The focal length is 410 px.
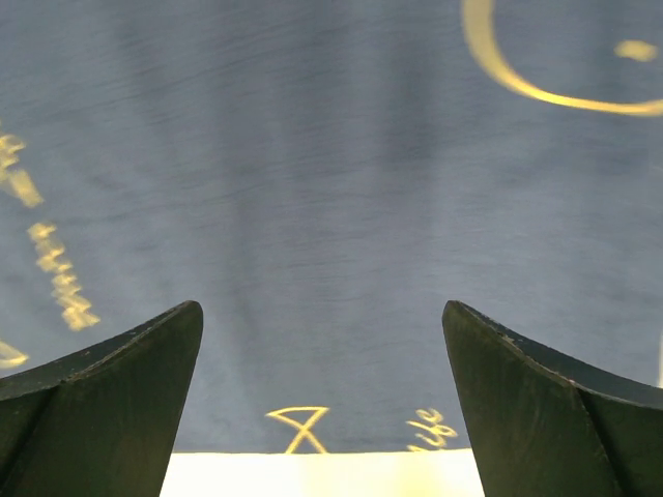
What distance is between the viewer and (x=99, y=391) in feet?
0.270

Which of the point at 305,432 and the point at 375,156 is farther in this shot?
the point at 305,432

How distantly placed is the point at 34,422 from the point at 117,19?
0.200m

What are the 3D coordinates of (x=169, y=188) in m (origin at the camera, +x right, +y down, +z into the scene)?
(-0.094, -0.037, 0.236)

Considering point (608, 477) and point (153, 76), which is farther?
point (153, 76)

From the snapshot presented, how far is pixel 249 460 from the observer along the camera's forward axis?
360mm

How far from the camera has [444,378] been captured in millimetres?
276

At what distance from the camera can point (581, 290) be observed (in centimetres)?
22.7

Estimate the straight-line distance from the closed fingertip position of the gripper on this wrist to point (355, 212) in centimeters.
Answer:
8.9

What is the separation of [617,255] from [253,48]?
21.5 centimetres

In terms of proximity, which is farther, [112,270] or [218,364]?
[218,364]

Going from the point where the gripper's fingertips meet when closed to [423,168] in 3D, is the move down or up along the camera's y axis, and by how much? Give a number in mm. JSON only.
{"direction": "up", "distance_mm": 63}

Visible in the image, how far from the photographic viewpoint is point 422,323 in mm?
256

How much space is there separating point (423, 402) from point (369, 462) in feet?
0.288

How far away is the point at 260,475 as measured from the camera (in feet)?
1.212

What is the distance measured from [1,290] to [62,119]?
159 mm

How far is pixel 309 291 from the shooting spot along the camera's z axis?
0.256 metres

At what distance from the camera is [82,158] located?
0.771ft

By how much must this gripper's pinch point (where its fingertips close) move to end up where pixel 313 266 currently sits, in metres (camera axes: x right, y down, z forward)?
(-0.007, -0.011, 0.097)

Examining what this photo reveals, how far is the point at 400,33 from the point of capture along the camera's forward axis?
0.593 ft

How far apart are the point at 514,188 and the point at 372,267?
3.45 inches

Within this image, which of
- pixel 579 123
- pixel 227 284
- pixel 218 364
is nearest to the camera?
pixel 579 123

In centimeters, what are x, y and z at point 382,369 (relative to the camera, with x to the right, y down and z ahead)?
(3.5, 8.1, 28.0)

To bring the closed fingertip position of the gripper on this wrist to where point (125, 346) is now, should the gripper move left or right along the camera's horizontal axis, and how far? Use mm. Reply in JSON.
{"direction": "left", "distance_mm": 46}

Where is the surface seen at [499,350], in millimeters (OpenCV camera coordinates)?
(42, 25, 101)

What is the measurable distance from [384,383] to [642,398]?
9.15 inches

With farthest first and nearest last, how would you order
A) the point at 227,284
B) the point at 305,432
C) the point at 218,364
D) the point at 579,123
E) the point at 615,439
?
the point at 305,432 > the point at 218,364 > the point at 227,284 > the point at 579,123 > the point at 615,439
